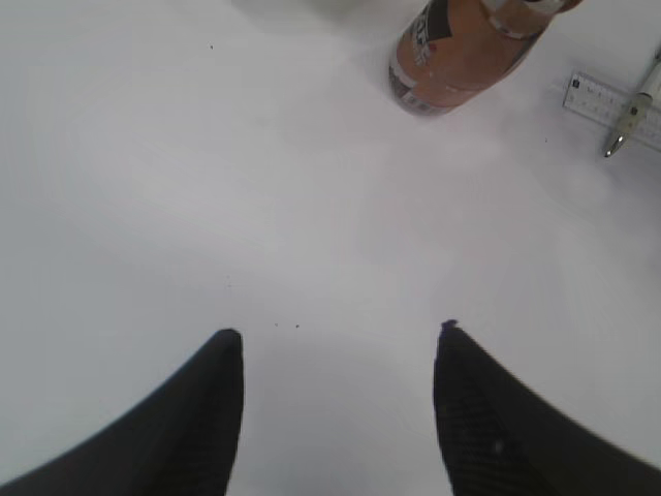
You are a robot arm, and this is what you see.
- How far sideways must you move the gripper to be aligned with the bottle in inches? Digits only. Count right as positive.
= 2.4
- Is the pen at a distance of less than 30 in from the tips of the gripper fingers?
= yep
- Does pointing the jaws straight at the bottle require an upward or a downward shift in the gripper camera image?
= up
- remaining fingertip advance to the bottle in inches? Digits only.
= 6.3
